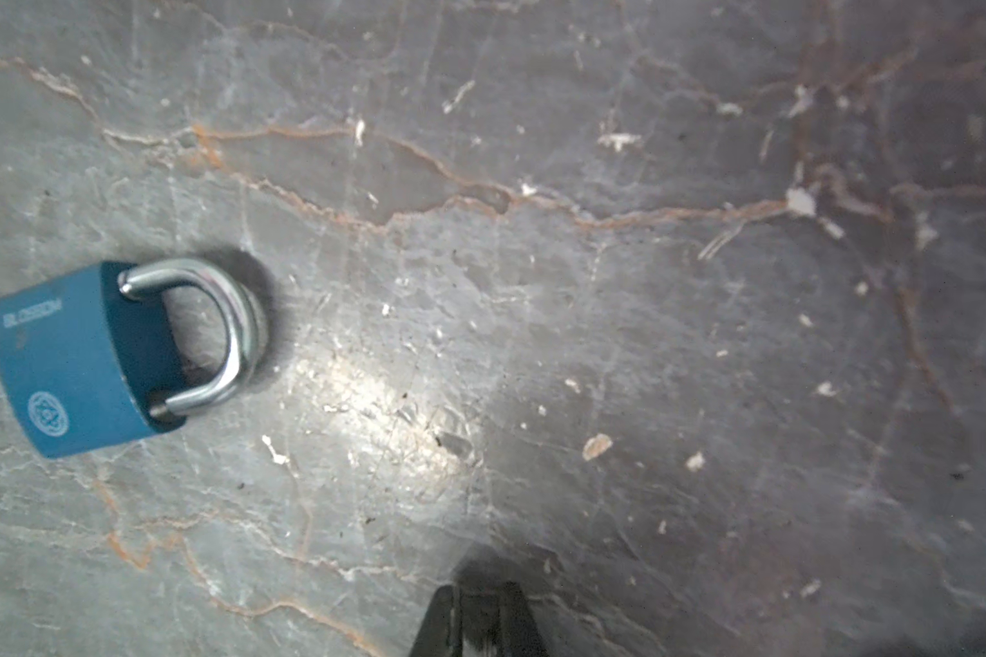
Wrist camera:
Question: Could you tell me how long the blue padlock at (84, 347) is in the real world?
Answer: The real-world length of the blue padlock at (84, 347) comes to approximately 60 millimetres.

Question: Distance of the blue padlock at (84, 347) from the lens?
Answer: The camera sees the blue padlock at (84, 347) at a depth of 92 millimetres.

